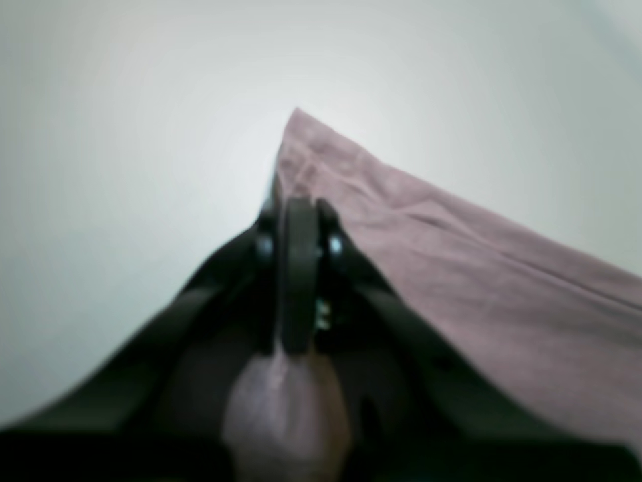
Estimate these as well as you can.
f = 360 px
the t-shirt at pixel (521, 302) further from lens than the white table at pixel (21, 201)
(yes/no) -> Yes
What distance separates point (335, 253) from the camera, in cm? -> 9.6cm
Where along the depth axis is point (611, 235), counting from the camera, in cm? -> 18.0cm
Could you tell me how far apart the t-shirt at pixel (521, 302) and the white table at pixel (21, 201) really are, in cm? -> 21.7cm
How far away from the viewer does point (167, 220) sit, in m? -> 0.148m
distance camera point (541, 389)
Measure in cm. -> 15.9cm
